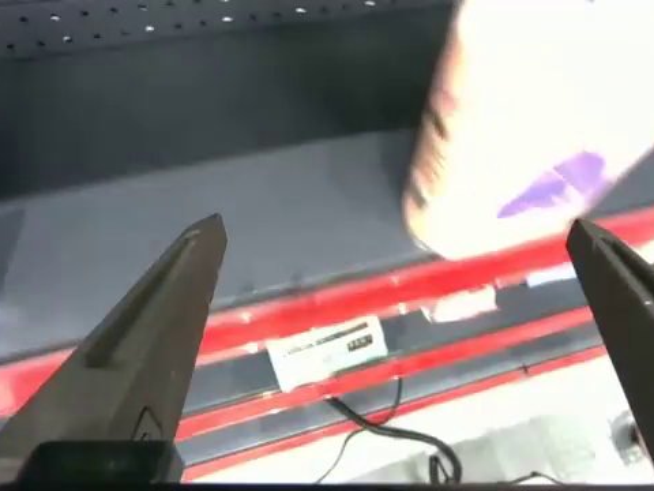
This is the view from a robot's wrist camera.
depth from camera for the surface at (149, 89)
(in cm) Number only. 43.1
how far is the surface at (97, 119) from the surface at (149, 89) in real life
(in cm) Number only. 5.3
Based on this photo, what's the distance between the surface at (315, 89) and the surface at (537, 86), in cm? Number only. 27.3
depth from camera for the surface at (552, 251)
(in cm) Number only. 35.8
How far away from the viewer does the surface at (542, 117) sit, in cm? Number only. 20.9
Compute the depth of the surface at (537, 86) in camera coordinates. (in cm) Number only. 19.6
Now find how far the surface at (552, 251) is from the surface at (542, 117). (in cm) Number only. 18.4
